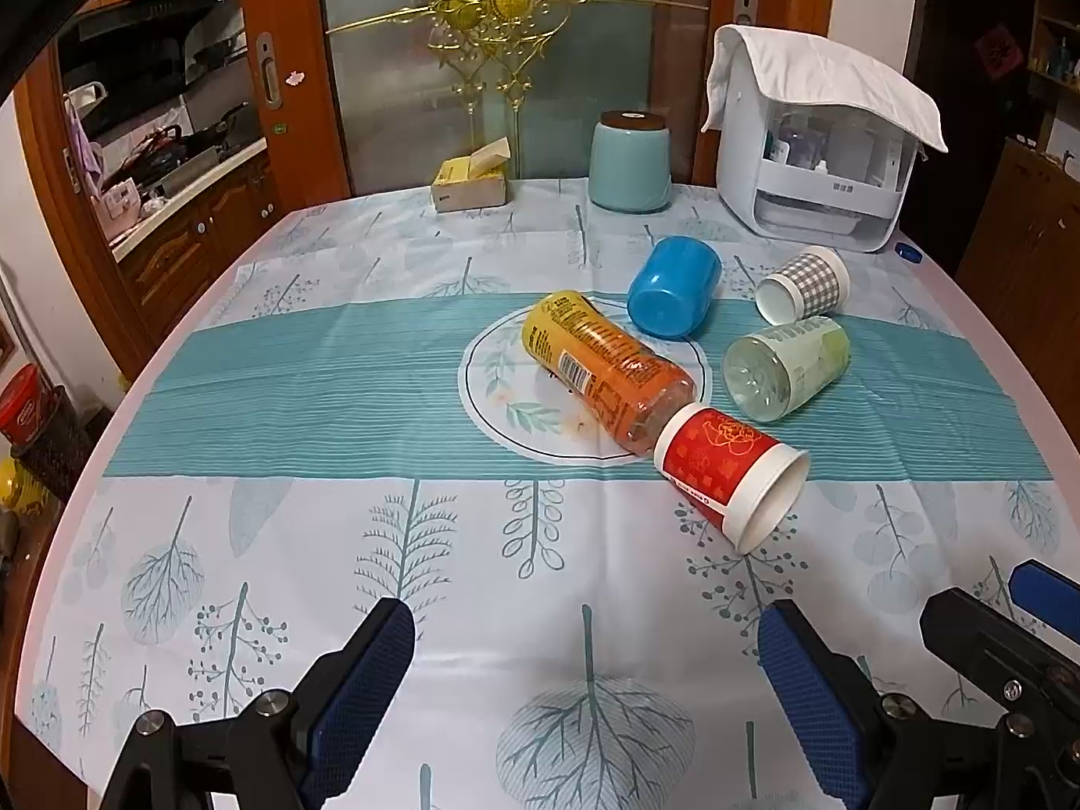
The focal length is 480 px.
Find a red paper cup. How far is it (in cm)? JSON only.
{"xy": [733, 470], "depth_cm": 25.1}
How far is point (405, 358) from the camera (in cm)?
38.8
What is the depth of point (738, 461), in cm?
25.1
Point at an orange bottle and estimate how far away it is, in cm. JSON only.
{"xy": [633, 389], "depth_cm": 28.7}
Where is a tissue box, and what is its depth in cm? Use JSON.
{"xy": [473, 181], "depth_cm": 55.8}
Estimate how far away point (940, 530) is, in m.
0.29
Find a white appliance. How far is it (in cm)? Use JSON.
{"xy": [824, 128], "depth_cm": 44.1}
